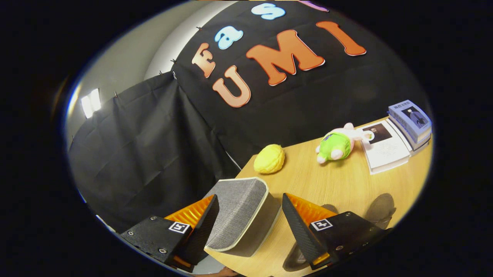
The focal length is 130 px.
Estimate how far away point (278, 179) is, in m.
0.54
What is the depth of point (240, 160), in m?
1.19
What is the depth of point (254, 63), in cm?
61.9
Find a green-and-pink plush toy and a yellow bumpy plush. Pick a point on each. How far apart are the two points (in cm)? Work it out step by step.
Green-and-pink plush toy: at (338, 145), depth ≈ 33.4 cm
Yellow bumpy plush: at (269, 158), depth ≈ 57.3 cm
Difference in the image plane ≈ 20.6 cm
Depth difference = 57.3 - 33.4 = 23.9 cm
Distance = √(difference in the image plane² + depth difference²) = √(20.6² + 23.9²) = 31.6 cm
